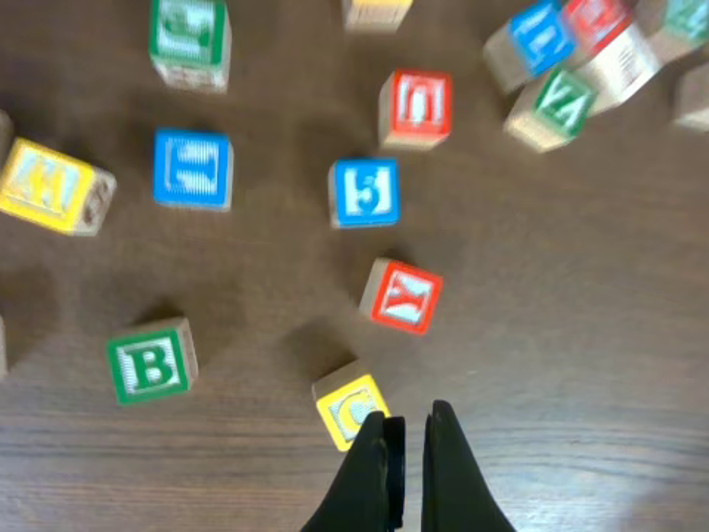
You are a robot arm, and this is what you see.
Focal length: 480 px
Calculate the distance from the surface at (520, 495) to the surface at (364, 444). It comes to 25.8 centimeters.
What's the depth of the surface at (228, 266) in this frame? Its depth is about 25.5 centimeters.
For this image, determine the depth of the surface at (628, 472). It's 29.9 centimeters away.
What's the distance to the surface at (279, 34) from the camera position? Around 25.2 centimeters.
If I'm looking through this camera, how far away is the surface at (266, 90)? Depth: 25.3 centimeters.
